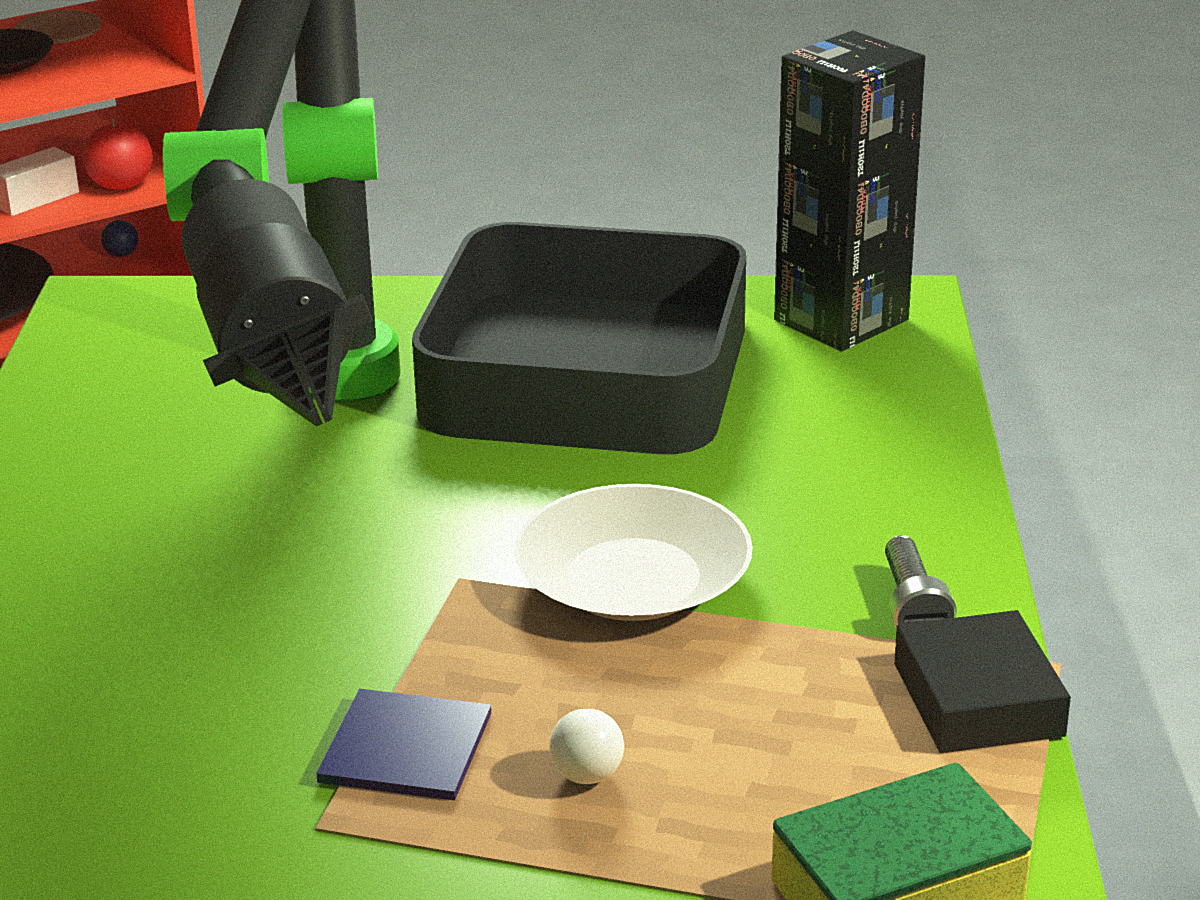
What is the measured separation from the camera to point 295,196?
342.7cm

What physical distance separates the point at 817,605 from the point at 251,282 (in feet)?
1.30

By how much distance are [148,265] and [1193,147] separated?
1730mm

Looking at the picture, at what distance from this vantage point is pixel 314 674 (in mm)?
1334

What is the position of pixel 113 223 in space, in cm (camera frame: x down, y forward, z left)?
(-26.1, 262.1, 56.2)

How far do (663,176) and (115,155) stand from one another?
120.5 centimetres

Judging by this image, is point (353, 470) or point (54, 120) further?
point (54, 120)

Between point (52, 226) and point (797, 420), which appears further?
point (52, 226)

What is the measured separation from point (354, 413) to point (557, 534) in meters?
0.23

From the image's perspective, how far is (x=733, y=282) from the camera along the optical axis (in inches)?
64.12

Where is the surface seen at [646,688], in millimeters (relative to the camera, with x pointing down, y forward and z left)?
(138, 1315, -27)

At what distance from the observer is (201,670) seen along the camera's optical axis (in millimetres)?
1339

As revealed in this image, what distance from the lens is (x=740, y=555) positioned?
4.572ft

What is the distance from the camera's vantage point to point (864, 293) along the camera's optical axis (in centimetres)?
165.5

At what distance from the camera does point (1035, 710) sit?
125.6 centimetres

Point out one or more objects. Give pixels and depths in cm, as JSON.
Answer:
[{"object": "box", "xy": [847, 187], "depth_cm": 159.8}]

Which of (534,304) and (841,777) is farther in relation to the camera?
(534,304)

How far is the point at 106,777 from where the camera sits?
1255 mm
